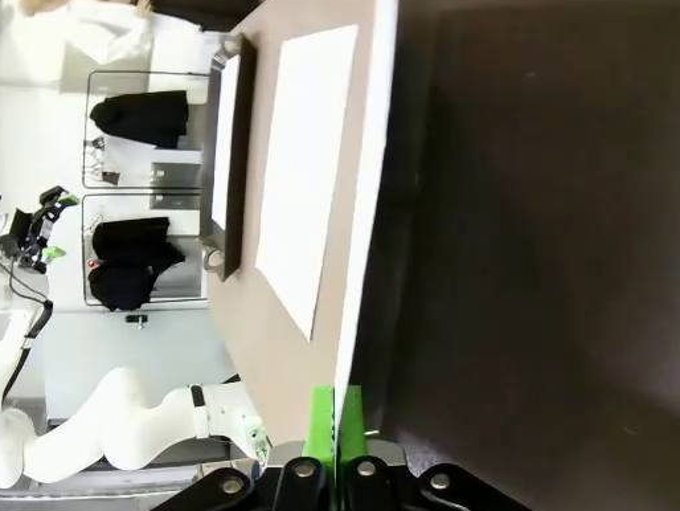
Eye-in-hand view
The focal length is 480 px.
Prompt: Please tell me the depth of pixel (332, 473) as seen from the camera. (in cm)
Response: 10.4 centimeters

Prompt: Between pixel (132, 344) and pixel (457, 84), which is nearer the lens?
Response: pixel (457, 84)

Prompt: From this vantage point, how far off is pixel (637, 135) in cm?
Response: 14.9 centimeters

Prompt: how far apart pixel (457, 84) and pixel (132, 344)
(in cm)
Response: 372.3 centimeters

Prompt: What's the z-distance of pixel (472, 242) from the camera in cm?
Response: 25.6 centimeters

